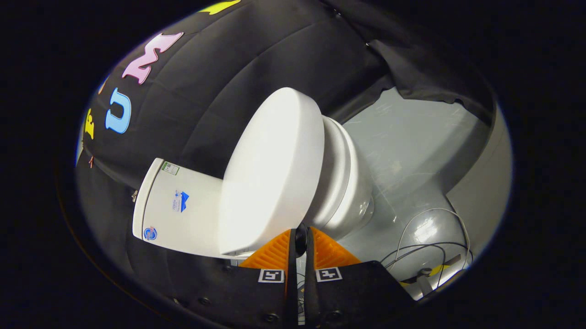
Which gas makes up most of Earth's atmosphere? Nitrogen
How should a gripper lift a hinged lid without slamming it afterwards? Grip the front edge, move slowly
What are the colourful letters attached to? The colourful letters are on the black cloth wall.
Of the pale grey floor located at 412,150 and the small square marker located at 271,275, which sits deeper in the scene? the pale grey floor
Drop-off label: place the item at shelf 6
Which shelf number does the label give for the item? The label says the item goes at shelf 6.
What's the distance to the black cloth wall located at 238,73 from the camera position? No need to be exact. 0.46 m
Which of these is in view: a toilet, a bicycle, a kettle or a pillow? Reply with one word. Toilet
